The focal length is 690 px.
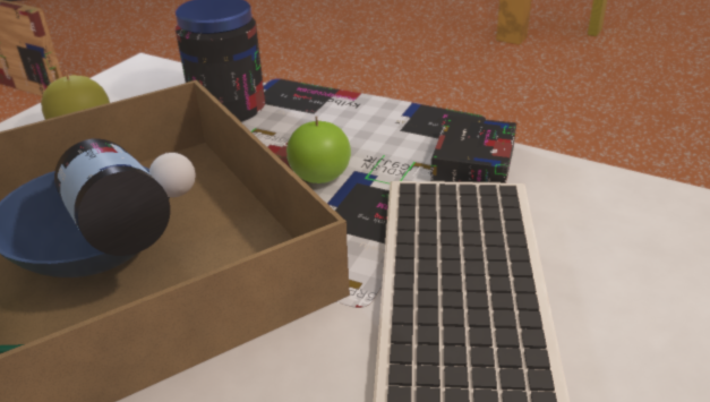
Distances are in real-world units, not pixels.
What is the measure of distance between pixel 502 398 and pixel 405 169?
12.24 inches

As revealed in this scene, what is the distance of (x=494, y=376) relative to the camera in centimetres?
46.5

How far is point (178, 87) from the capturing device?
2.356 feet

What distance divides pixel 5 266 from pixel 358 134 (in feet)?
1.23

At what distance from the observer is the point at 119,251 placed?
521 mm

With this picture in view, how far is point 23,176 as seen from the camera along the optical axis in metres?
0.68

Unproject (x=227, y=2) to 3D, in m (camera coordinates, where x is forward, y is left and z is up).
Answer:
(0.776, 0.142, 0.220)

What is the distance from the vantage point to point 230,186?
0.69m

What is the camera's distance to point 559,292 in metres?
0.56

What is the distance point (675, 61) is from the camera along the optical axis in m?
2.51

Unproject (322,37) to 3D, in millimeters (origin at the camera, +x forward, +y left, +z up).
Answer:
(2788, 131, 654)

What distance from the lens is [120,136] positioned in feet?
2.33

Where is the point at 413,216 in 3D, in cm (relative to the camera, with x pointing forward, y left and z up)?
(61.8, -5.3, -1.4)

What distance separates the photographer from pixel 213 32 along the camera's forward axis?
73.9cm

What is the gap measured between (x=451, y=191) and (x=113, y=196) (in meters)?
0.30
